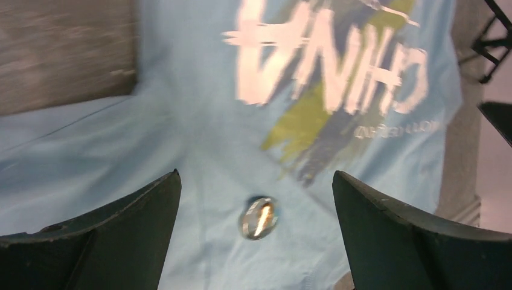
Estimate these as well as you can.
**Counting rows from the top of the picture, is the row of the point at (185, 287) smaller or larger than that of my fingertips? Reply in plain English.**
The row number is larger for the point at (185, 287).

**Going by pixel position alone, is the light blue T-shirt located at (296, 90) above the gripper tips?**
Yes.

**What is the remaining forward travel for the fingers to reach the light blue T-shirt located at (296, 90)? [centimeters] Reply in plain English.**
The axial distance from the jaws to the light blue T-shirt located at (296, 90) is 12.4 centimeters.

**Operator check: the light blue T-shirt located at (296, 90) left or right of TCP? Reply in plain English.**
The light blue T-shirt located at (296, 90) is positioned to the gripper's right.

